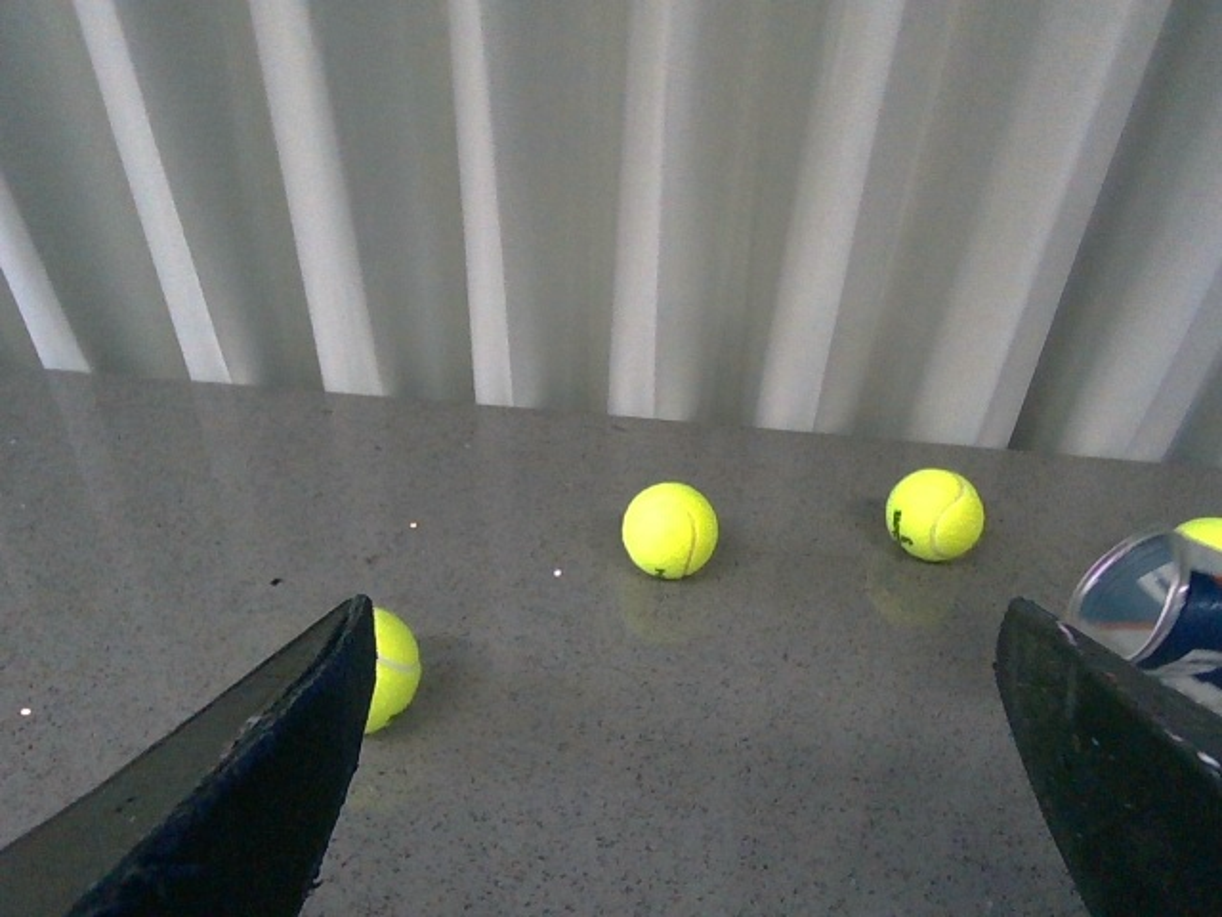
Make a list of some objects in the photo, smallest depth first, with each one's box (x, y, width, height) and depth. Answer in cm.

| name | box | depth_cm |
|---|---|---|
| yellow tennis ball | [622, 481, 96, 98] | 51.3 |
| yellow tennis ball | [886, 468, 99, 94] | 54.4 |

